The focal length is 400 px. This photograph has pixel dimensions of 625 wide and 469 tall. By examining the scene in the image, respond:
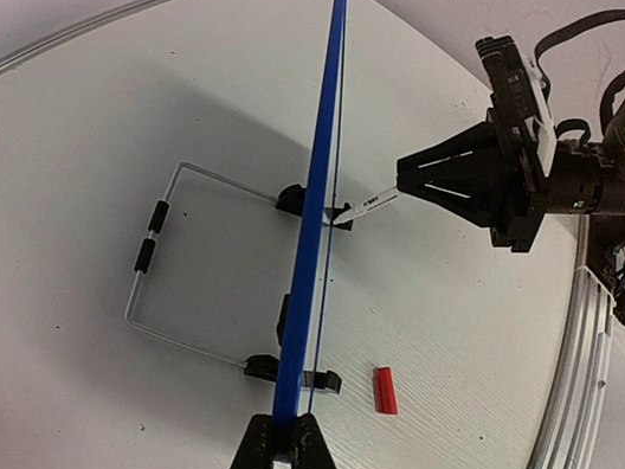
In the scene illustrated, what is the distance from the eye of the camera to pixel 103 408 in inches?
9.42

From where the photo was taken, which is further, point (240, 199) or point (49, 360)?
point (240, 199)

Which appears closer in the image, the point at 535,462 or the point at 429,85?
the point at 535,462

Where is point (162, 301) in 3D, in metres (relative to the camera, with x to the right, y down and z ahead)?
(-0.115, 0.052, 0.294)

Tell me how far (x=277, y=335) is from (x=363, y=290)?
96 millimetres

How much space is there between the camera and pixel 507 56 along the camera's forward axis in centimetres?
19.9

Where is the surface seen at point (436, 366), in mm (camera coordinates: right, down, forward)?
(118, 125, 358)

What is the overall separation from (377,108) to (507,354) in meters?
0.344

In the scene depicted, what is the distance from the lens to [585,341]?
446 mm

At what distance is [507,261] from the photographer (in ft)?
1.536

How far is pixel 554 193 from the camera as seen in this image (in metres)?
0.254

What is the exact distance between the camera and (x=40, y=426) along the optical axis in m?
0.213

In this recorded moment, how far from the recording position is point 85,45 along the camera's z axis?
387 mm

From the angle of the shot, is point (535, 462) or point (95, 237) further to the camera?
point (535, 462)

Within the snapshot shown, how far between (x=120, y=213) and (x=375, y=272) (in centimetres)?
23.9

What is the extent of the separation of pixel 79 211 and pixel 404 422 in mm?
331

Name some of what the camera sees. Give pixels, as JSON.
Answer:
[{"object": "wire stand", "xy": [145, 256]}]

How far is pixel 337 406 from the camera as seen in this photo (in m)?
0.306
